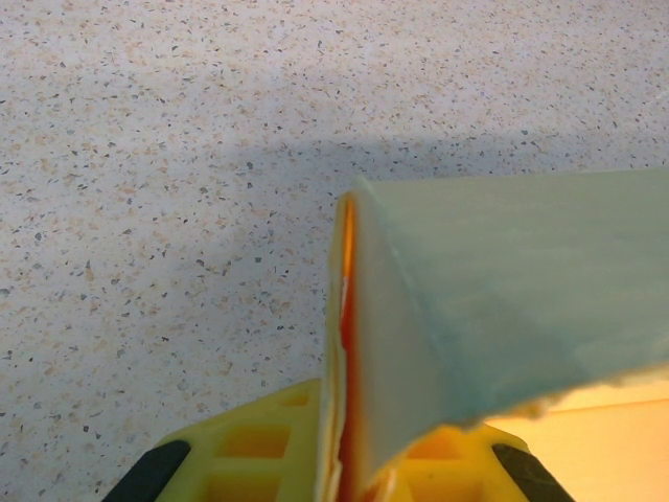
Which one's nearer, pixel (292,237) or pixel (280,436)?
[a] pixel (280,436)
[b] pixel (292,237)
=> [a] pixel (280,436)
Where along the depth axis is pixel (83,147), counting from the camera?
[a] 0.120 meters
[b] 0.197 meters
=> [b] 0.197 meters
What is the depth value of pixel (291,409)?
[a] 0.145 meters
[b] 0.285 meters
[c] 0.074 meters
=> [c] 0.074 meters
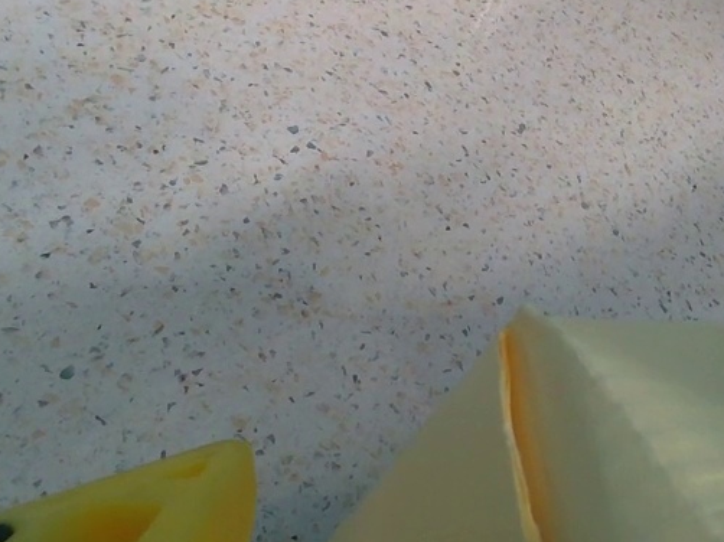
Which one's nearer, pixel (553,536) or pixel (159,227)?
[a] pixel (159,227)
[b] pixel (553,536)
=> [b] pixel (553,536)
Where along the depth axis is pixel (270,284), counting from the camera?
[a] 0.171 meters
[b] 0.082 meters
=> [a] 0.171 meters
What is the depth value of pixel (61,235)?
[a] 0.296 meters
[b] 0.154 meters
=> [b] 0.154 meters
